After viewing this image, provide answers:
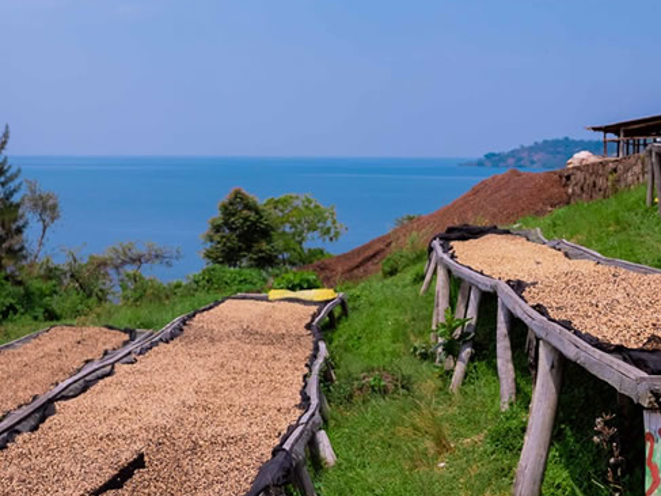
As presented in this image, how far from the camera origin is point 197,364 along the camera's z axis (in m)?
8.62

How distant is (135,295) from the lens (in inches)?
660

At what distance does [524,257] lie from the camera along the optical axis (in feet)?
32.8

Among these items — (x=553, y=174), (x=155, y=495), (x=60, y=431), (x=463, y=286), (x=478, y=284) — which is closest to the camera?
(x=155, y=495)

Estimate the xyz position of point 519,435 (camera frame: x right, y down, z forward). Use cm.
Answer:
(145, 144, 650)

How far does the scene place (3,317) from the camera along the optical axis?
14.3 m

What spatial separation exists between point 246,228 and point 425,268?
50.7ft

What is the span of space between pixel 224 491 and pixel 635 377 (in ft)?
8.25

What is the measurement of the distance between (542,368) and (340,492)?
185 centimetres

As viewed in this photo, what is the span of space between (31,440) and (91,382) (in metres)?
1.65

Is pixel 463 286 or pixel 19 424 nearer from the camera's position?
pixel 19 424

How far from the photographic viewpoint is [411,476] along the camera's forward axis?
250 inches

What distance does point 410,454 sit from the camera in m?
6.76

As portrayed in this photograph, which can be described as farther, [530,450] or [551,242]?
[551,242]

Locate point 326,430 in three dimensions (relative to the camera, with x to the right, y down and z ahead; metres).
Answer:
(-0.04, 1.68, 7.68)

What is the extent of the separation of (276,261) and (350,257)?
671 cm

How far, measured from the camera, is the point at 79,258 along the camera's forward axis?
3015 centimetres

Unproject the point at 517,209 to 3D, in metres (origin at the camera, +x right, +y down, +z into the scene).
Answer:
(4.37, -0.87, 20.19)

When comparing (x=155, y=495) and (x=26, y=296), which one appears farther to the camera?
(x=26, y=296)

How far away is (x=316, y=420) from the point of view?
6809mm

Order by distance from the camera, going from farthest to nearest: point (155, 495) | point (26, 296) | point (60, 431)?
1. point (26, 296)
2. point (60, 431)
3. point (155, 495)

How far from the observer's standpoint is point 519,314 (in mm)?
6417

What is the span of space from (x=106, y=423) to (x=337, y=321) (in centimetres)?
676
